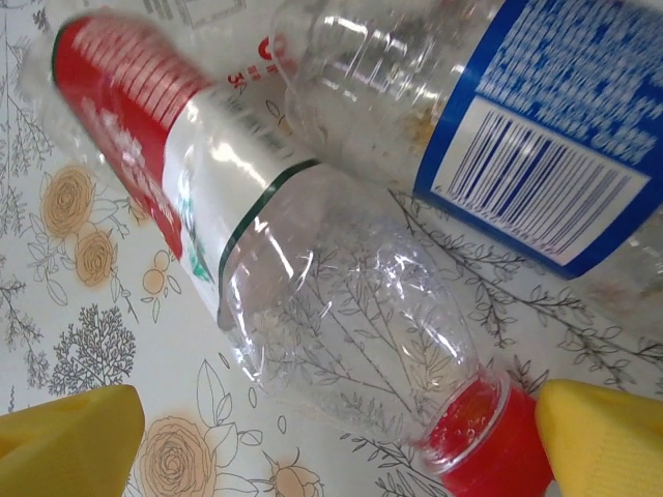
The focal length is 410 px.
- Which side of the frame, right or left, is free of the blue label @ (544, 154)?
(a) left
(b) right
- (a) left
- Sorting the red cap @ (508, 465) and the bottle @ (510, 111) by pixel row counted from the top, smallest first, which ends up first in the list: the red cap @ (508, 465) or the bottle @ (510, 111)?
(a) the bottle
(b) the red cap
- (a) the bottle
